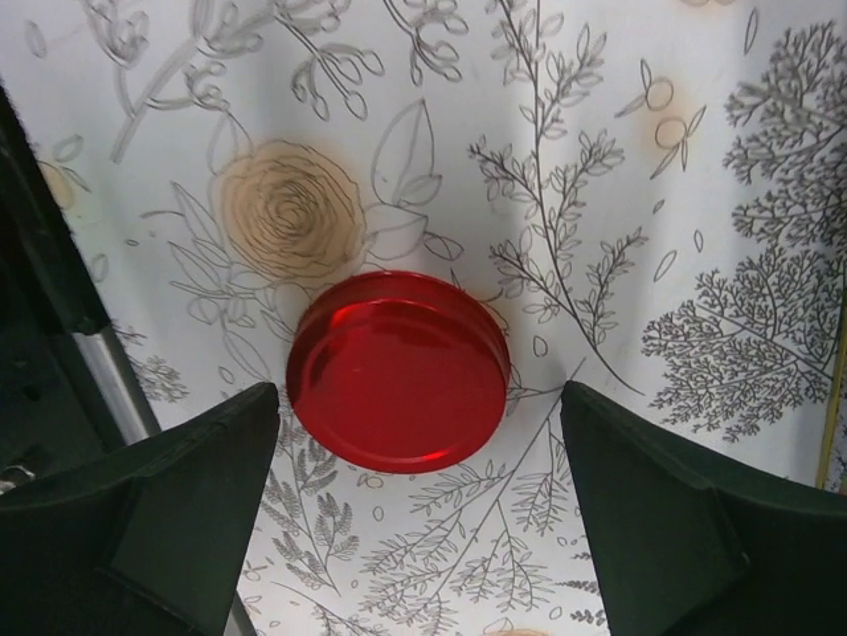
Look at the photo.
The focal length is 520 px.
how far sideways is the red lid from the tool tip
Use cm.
left 0.5 cm
